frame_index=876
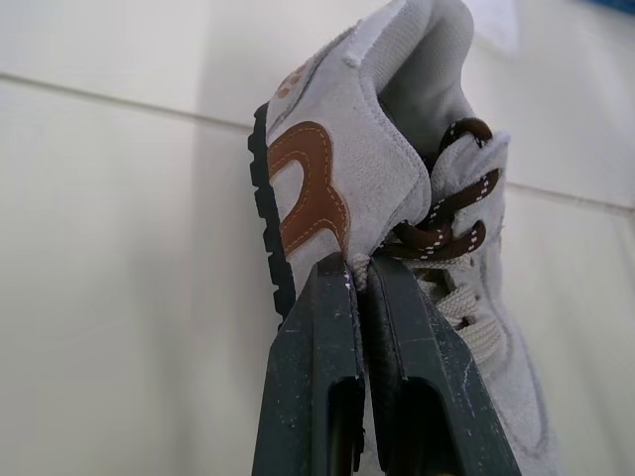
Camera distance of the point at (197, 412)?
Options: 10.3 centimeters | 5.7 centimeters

10.3 centimeters

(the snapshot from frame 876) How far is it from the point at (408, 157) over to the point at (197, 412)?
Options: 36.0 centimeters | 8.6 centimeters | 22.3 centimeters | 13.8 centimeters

8.6 centimeters

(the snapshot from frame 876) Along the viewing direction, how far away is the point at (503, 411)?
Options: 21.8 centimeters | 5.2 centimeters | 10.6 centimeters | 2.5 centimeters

10.6 centimeters

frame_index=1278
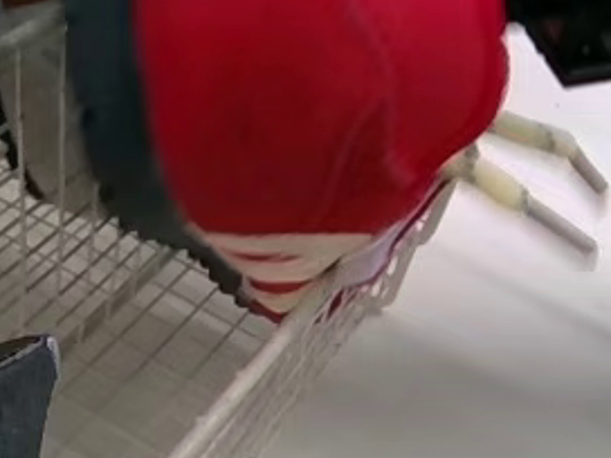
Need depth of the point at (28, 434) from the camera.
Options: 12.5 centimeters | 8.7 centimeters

8.7 centimeters

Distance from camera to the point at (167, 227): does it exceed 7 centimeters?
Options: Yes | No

Yes

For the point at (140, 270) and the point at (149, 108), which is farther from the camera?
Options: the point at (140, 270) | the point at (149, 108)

the point at (140, 270)

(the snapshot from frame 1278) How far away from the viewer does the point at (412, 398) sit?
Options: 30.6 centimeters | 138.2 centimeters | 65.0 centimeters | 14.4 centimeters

30.6 centimeters

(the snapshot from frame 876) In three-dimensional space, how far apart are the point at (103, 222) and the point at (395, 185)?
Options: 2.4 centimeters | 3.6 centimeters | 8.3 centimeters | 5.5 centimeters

8.3 centimeters

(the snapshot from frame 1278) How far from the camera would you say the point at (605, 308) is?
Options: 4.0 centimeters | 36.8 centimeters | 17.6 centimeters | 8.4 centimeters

36.8 centimeters

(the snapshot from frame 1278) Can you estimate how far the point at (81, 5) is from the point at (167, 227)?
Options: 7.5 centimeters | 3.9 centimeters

3.9 centimeters

